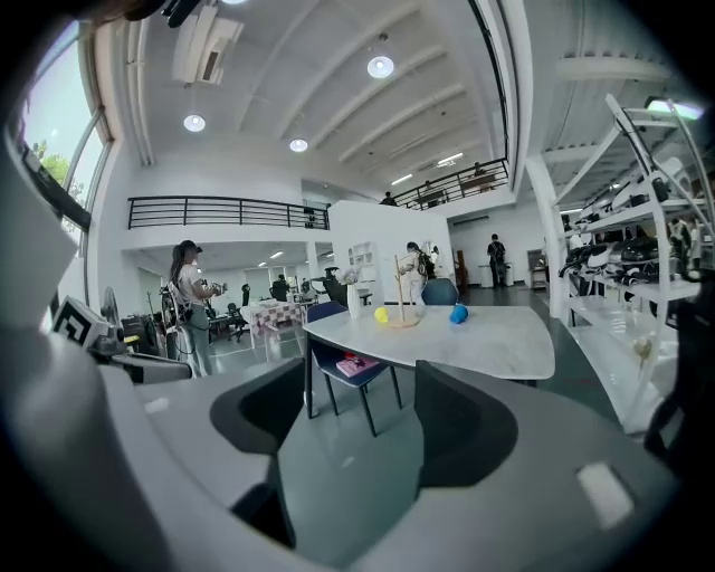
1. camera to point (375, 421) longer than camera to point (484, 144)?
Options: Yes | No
No
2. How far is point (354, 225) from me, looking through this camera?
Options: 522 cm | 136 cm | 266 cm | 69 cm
522 cm
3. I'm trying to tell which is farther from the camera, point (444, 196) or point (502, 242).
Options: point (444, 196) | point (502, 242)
point (444, 196)
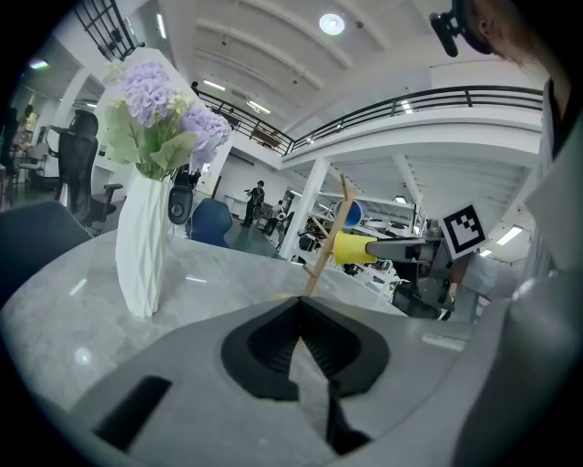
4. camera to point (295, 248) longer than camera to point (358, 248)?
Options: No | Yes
Yes
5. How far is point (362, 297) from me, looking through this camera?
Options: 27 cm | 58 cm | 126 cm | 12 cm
58 cm
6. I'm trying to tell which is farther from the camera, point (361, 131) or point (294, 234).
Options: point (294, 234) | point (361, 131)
point (294, 234)
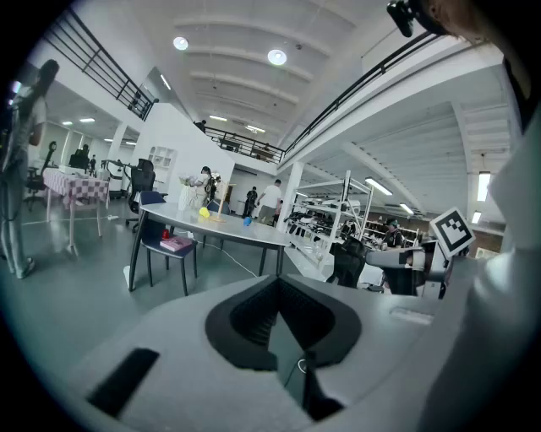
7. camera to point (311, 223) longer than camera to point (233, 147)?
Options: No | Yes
No
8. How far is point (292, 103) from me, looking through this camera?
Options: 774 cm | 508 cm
508 cm
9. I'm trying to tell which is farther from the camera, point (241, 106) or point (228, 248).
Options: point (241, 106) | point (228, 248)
point (241, 106)
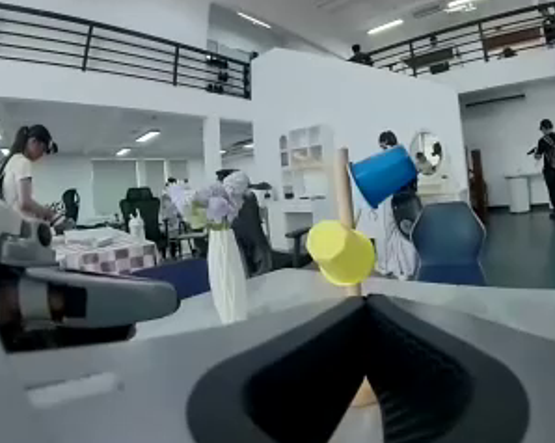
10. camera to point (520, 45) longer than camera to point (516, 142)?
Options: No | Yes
No
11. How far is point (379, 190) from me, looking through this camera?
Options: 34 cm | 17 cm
34 cm
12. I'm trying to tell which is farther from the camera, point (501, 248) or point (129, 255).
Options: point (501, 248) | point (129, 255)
point (501, 248)
